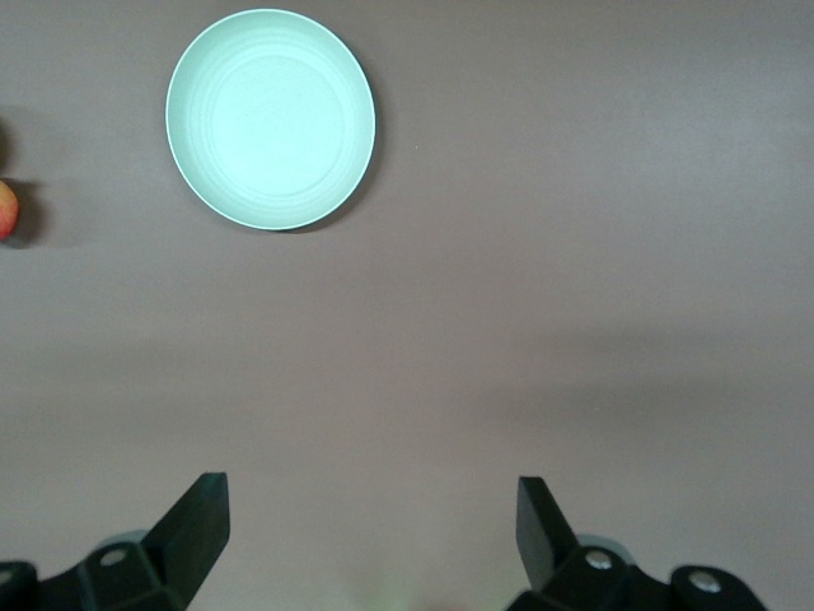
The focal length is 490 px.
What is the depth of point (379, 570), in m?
0.652
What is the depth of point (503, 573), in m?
0.650
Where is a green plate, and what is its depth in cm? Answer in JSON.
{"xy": [272, 115], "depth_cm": 54.7}
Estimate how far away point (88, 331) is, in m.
0.599
